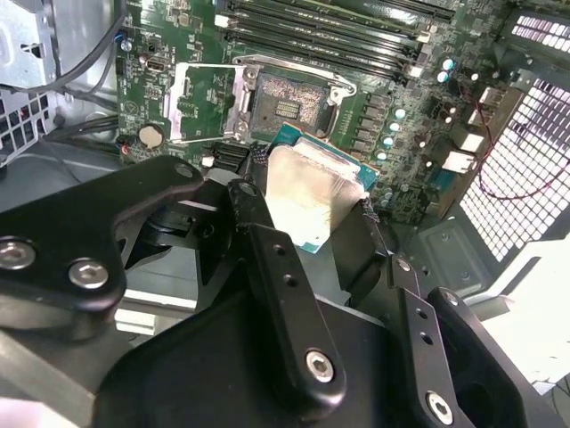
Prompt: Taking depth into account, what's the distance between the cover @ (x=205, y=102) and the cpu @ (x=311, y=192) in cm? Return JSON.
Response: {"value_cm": 19.1}

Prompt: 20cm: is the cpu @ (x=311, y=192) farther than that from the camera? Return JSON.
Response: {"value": false}

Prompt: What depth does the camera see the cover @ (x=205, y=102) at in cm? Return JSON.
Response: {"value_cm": 29.9}

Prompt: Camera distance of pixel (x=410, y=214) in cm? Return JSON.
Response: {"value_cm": 36.1}

